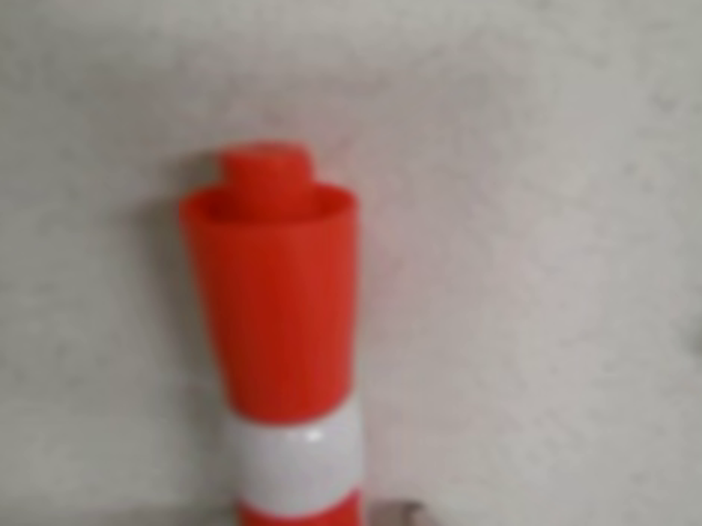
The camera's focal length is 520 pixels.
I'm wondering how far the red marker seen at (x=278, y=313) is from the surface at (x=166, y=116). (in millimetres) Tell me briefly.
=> Roughly 30 mm in a straight line.
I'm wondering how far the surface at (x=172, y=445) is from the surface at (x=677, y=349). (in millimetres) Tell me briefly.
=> Roughly 81 mm in a straight line.
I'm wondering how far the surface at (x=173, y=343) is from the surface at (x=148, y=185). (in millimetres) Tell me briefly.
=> Roughly 24 mm in a straight line.
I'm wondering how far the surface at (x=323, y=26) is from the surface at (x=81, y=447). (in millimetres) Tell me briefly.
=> Roughly 74 mm in a straight line.
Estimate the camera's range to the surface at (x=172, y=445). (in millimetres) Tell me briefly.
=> 86 mm or so.
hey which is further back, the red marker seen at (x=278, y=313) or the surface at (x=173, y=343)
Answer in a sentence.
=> That would be the surface at (x=173, y=343).
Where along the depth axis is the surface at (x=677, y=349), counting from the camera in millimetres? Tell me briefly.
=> 79 mm.
